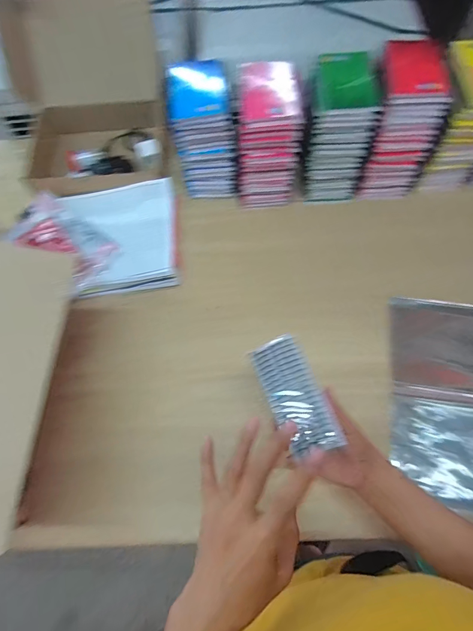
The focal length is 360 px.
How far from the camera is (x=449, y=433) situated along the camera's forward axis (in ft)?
1.807

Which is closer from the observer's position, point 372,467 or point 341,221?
point 372,467

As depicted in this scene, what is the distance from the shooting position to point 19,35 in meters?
0.753

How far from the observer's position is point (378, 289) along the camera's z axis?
0.766 metres

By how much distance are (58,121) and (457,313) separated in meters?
0.904

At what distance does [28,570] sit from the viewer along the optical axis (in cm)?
141.3

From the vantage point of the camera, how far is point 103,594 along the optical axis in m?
1.432

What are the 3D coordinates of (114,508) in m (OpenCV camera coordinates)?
(-0.188, 0.297, 0.547)

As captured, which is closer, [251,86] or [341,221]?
[251,86]

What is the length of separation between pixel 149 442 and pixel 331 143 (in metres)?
0.600

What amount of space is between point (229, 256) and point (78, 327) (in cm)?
38.0

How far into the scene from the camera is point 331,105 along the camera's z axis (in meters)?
0.610

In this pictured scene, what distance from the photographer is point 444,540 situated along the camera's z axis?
14.78 inches

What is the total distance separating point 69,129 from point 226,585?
0.890 m

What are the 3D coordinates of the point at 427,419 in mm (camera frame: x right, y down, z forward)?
(301, 165, 562)

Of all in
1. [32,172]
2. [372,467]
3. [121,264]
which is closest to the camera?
[372,467]

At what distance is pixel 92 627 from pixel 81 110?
1.777 metres

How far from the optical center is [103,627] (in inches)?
54.34

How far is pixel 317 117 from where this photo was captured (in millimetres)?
575

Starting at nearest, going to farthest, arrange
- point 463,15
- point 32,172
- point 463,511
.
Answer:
point 463,511 < point 32,172 < point 463,15

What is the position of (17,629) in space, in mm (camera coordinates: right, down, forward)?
(-820, 1176, 1332)

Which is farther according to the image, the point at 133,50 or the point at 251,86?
the point at 133,50

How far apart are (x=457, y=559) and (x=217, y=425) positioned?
0.362 meters
